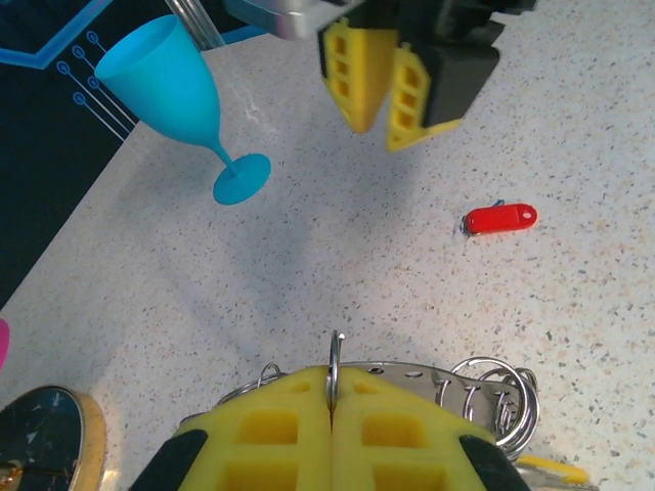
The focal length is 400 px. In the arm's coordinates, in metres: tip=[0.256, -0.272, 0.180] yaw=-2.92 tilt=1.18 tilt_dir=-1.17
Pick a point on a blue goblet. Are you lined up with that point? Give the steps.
Blue goblet: at (156, 71)
Where the gripper would land, going straight down: (455, 487)
Gap right in the picture ≈ -0.153 m
Gap up in the picture ≈ 0.264 m
Picture right, in the arm's axes = (cos(yaw), sin(yaw)) = (cos(-2.92), sin(-2.92)) = (-0.976, -0.220)
Picture up, in the arm's axes = (-sin(yaw), cos(yaw)) = (0.220, -0.976)
Move = gap right * picture right + gap up * picture up = -0.153 * (-0.976, -0.220) + 0.264 * (0.220, -0.976) = (0.207, -0.224) m
Goal = tip + move = (0.256, -0.272) + (0.207, -0.224) = (0.463, -0.496) m
Length of the move = sqrt(0.207^2 + (-0.224)^2) = 0.305 m
Lined up (within 0.02 m)? 0.305 >= 0.02, so no
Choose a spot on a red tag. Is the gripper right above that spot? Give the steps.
Red tag: at (506, 217)
Where the gripper would land, going straight down: (455, 487)
Gap right in the picture ≈ 0.067 m
Gap up in the picture ≈ 0.163 m
Picture right, in the arm's axes = (cos(yaw), sin(yaw)) = (cos(-2.92), sin(-2.92)) = (-0.976, -0.220)
Picture up, in the arm's axes = (-sin(yaw), cos(yaw)) = (0.220, -0.976)
Move = gap right * picture right + gap up * picture up = 0.067 * (-0.976, -0.220) + 0.163 * (0.220, -0.976) = (-0.030, -0.174) m
Goal = tip + move = (0.256, -0.272) + (-0.030, -0.174) = (0.226, -0.446) m
Length of the move = sqrt((-0.030)^2 + (-0.174)^2) = 0.177 m
Lined up (within 0.02 m)? 0.177 >= 0.02, so no
